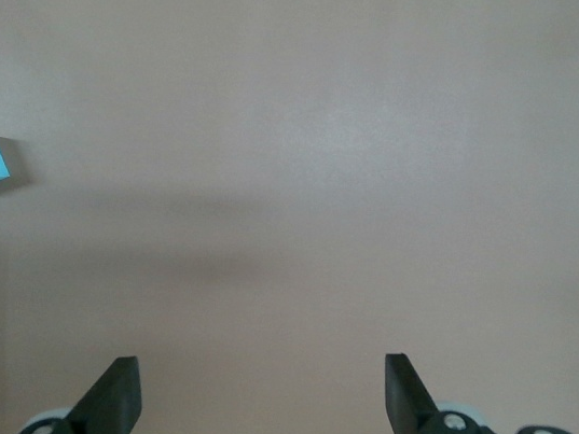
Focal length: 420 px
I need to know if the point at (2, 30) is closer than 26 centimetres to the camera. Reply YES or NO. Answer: NO
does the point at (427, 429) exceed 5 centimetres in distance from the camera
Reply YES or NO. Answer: YES
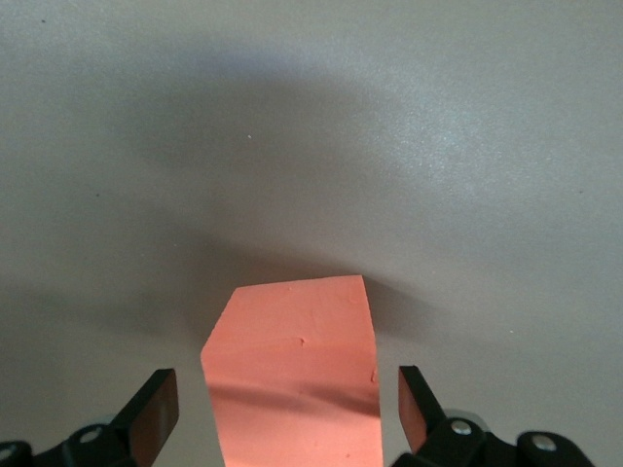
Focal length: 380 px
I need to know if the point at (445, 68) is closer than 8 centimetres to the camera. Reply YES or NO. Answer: NO
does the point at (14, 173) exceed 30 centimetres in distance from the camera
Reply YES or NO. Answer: NO
